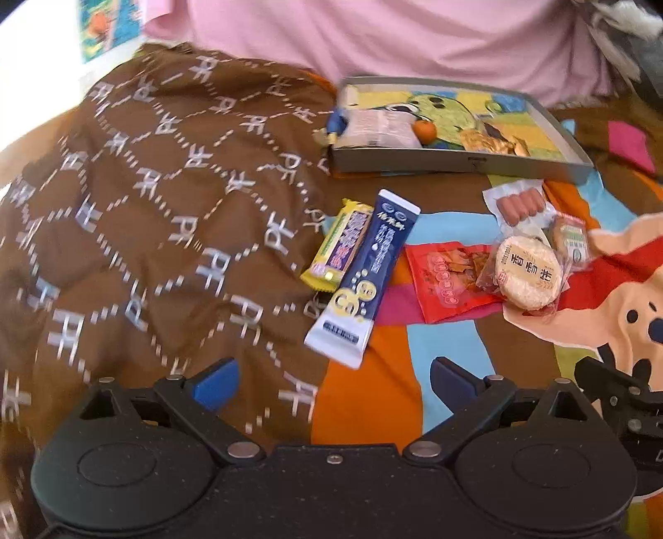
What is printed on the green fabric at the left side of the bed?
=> The fabric is brown, with white chair-like motifs.
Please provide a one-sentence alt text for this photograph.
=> Packaged snacks and a shallow box lie on colourful patterned bedding, with a black gripper in the foreground.
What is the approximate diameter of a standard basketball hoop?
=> A standard basketball hoop is approximately 46 centimetres (18 inches) in diameter.
Which one is deeper in the image, the grey tray @ <456, 164> or the red packet @ <446, 282>?
=> The farther one is the grey tray.
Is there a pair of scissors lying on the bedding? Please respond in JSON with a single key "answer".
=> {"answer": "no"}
Depth reading at the yellow bar @ <340, 245>?
=> Its depth is about 281 millimeters.
What depth would a depth sensor at the camera report for the point @ <573, 240>?
=> Around 261 millimeters.
